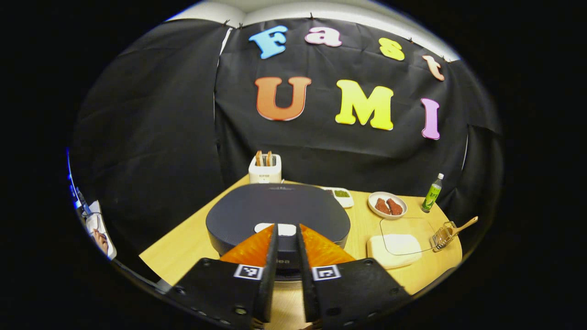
How much extra distance from the camera does pixel [361, 187] have compared with pixel [235, 259] (millimetres)? Digits only.
755

Estimate the distance from the camera to pixel [335, 236]. (Unit: millimetres) Digits only.
161

Pixel [235, 259] is how far from pixel [393, 197] (millimetres)? Digits only.
737

Depth estimate for pixel [393, 197], please. (Unit: millimetres) Digits only.
582

